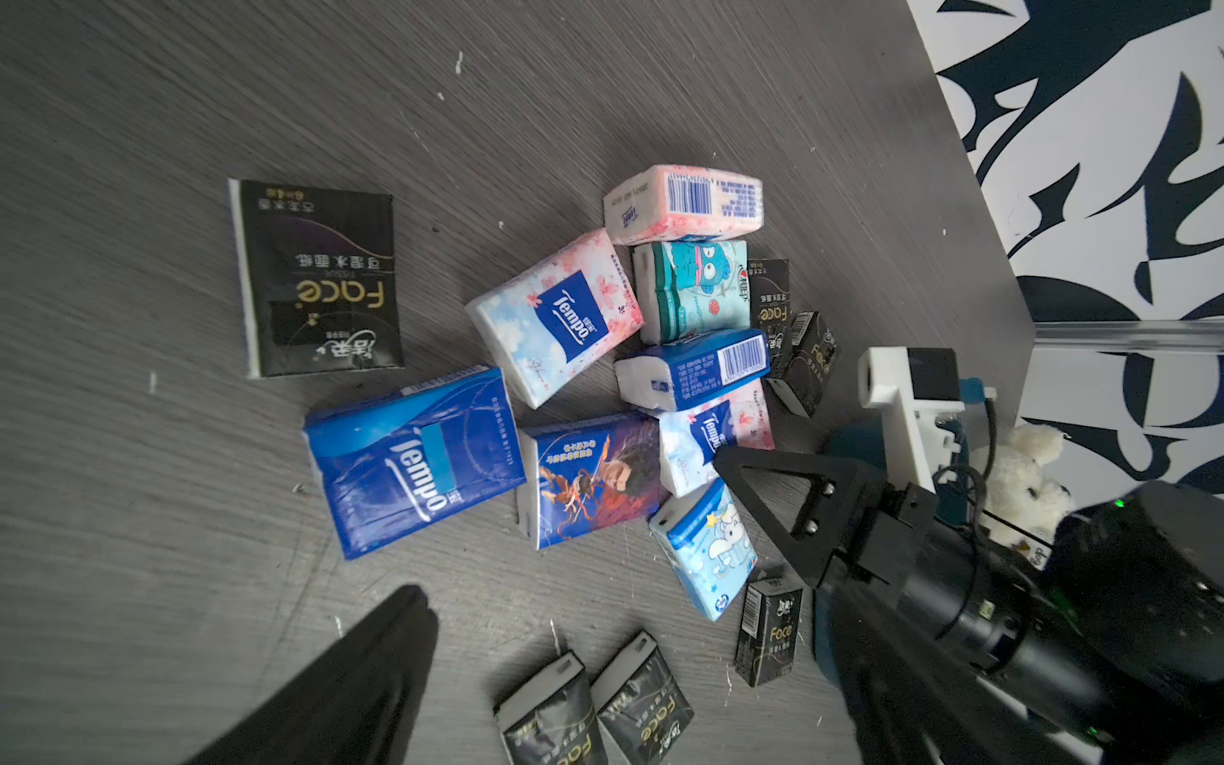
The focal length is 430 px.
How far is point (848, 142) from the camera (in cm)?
37.3
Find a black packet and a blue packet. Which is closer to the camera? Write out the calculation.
Black packet: pixel (643, 707), depth: about 24.9 cm
Blue packet: pixel (414, 455), depth: about 16.7 cm
Comparison: 16.7 < 24.9
Answer: blue packet
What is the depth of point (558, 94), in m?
0.221
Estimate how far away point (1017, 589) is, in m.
0.202
